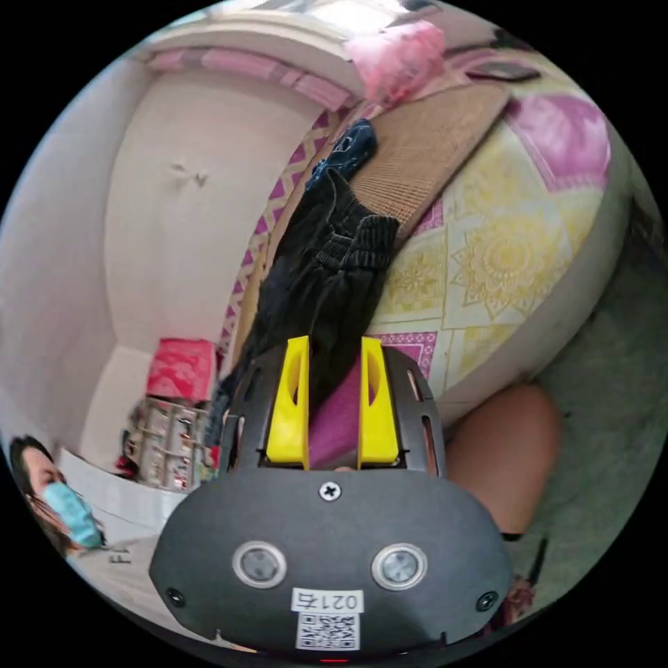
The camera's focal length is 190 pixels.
**Question:** How far away does the point at [255, 218] sit from the point where this was shot?
**Answer:** The point at [255, 218] appears at a camera distance of 6.0 ft.

**Question:** At what distance from the camera does the point at [451, 200] appear?
**Answer:** From where the picture was taken, the point at [451, 200] is about 0.6 ft away.

**Question:** Distance of the point at [184, 367] from the lens?
**Answer:** Measured from the camera, the point at [184, 367] is 8.2 ft away.

